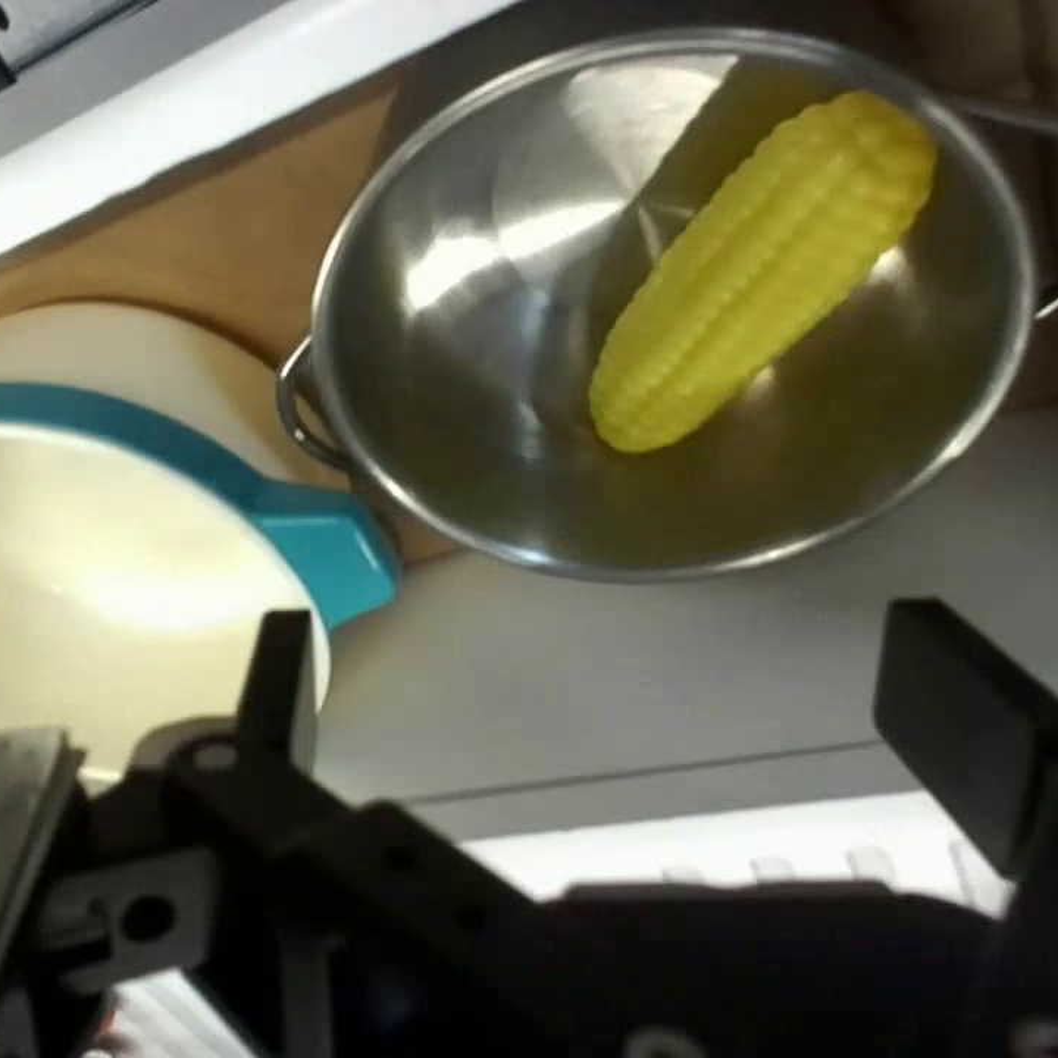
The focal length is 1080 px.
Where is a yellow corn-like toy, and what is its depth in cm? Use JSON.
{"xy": [810, 210], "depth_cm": 19.9}
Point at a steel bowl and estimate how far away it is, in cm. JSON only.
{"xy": [516, 218], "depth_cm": 23.2}
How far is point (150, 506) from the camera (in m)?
0.306
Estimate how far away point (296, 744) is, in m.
0.124
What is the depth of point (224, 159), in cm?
24.2
